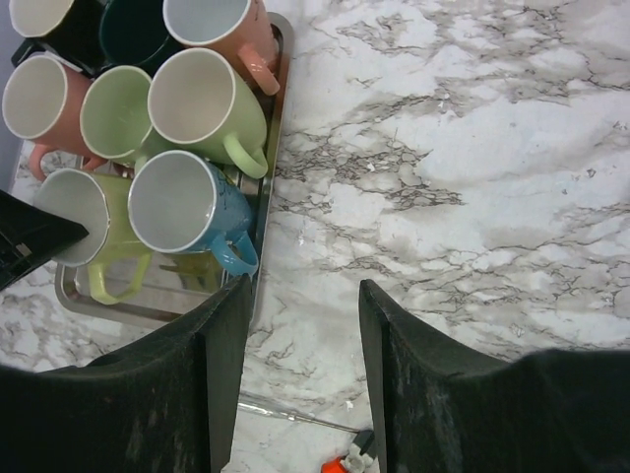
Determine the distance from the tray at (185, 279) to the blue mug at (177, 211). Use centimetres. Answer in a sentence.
The real-world distance between the tray at (185, 279) and the blue mug at (177, 211) is approximately 8.8 cm.
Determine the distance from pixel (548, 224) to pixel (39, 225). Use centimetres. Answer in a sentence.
The real-world distance between pixel (548, 224) and pixel (39, 225) is approximately 42.4 cm.
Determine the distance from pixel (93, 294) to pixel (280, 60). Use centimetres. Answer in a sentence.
The real-world distance between pixel (93, 294) and pixel (280, 60) is approximately 28.9 cm.
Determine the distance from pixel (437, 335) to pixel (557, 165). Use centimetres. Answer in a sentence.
The real-world distance between pixel (437, 335) and pixel (557, 165) is approximately 30.8 cm.
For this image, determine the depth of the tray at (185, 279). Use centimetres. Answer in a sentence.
The tray at (185, 279) sits 41.4 cm from the camera.
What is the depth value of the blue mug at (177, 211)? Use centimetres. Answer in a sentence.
The distance from the camera to the blue mug at (177, 211) is 36.0 cm.
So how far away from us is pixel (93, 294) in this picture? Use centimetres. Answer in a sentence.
From where the picture was taken, pixel (93, 294) is about 33.0 cm away.
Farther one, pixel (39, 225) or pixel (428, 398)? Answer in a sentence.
Measured from the camera, the farther of pixel (39, 225) and pixel (428, 398) is pixel (39, 225).
